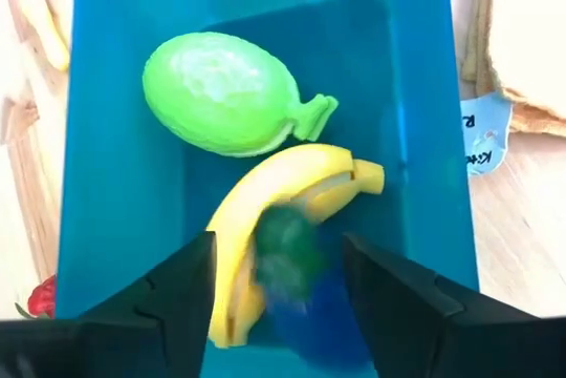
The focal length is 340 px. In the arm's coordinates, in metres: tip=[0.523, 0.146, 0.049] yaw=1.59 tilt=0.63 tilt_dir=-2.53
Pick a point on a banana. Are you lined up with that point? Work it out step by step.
Banana: at (234, 223)
Where the gripper would land if it went straight down: (289, 245)
Gap right in the image ≈ -0.017 m
Gap up in the image ≈ 0.007 m
Image right, in the arm's axes = (cos(yaw), sin(yaw)) = (cos(1.59), sin(1.59)) = (-0.019, 1.000)
Image up, in the arm's axes = (-sin(yaw), cos(yaw)) = (-1.000, -0.019)
Move = gap right * image right + gap up * image up = -0.017 * (-0.019, 1.000) + 0.007 * (-1.000, -0.019) = (-0.007, -0.017) m
Target = tip + move = (0.523, 0.146) + (-0.007, -0.017) = (0.516, 0.129) m
Distance to move = sqrt((-0.007)^2 + (-0.017)^2) = 0.018 m
Lined up (within 0.02 m)? 0.018 < 0.02, so yes
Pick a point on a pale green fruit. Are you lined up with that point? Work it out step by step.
Pale green fruit: at (220, 96)
Where the gripper would land if it went straight down: (289, 245)
Gap right in the image ≈ -0.026 m
Gap up in the image ≈ 0.056 m
Image right, in the arm's axes = (cos(yaw), sin(yaw)) = (cos(1.59), sin(1.59)) = (-0.019, 1.000)
Image up, in the arm's axes = (-sin(yaw), cos(yaw)) = (-1.000, -0.019)
Move = gap right * image right + gap up * image up = -0.026 * (-0.019, 1.000) + 0.056 * (-1.000, -0.019) = (-0.056, -0.027) m
Target = tip + move = (0.523, 0.146) + (-0.056, -0.027) = (0.467, 0.119) m
Distance to move = sqrt((-0.056)^2 + (-0.027)^2) = 0.062 m
Lined up (within 0.02 m)? 0.062 >= 0.02, so no
